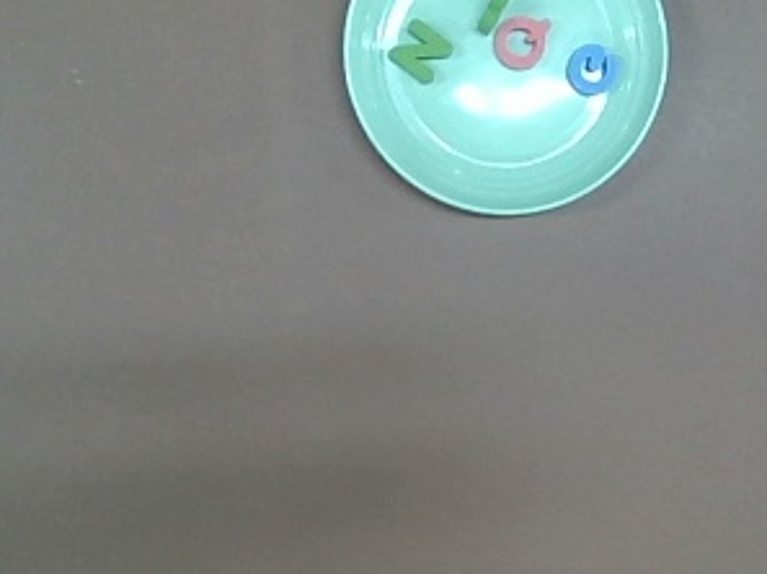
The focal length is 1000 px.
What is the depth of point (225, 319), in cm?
64.1
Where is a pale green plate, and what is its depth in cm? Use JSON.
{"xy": [497, 138], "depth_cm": 63.2}
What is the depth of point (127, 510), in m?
0.649
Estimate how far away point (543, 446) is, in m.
0.657
